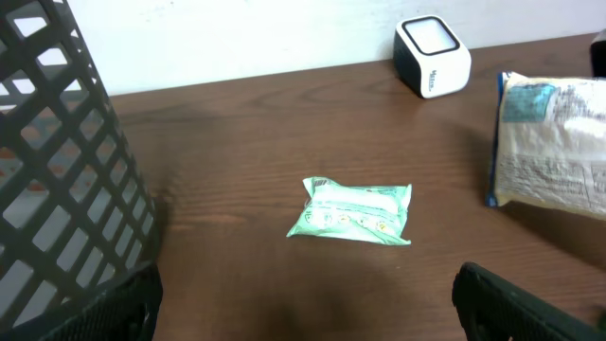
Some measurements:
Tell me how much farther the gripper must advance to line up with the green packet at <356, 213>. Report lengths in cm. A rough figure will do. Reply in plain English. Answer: Along where the gripper points, the separation between its tips and the green packet at <356, 213> is 20 centimetres.
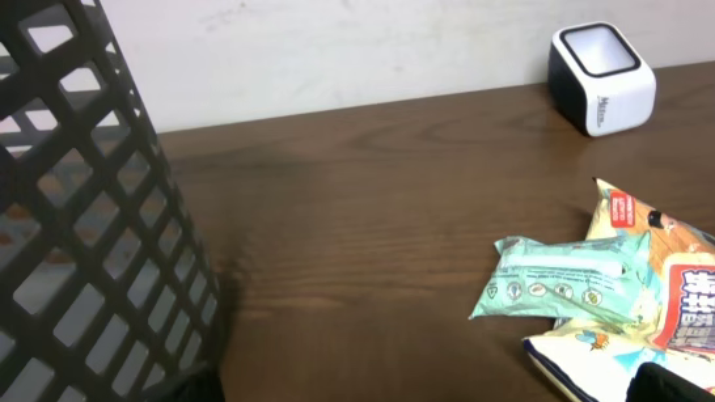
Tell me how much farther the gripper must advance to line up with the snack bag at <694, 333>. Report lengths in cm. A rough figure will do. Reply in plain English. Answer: Along where the gripper points, the separation between its tips and the snack bag at <694, 333> is 14 centimetres.
